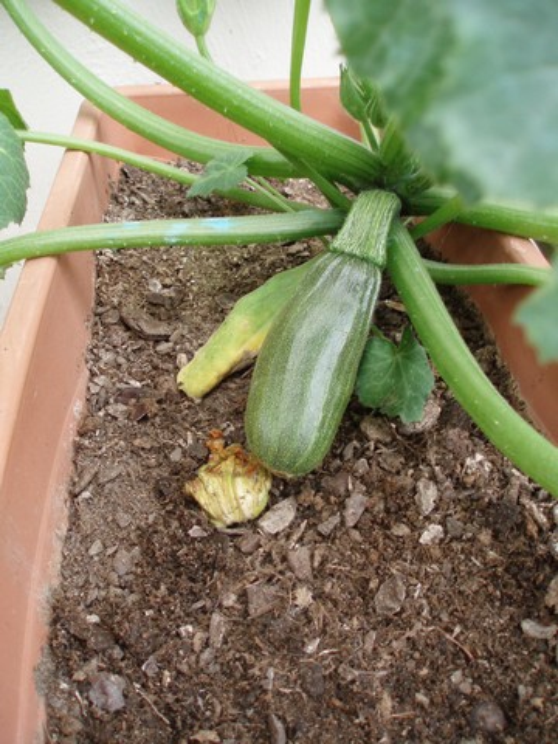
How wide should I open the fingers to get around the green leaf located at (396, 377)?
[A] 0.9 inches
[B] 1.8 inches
[B]
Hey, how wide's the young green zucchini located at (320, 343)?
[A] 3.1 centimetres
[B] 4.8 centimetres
[B]
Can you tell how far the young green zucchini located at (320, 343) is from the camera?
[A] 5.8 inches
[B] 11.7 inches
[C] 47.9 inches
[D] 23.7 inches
[D]
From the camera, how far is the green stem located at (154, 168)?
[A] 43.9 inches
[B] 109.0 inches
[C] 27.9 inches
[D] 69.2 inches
[C]
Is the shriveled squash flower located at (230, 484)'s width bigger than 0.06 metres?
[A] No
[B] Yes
[A]
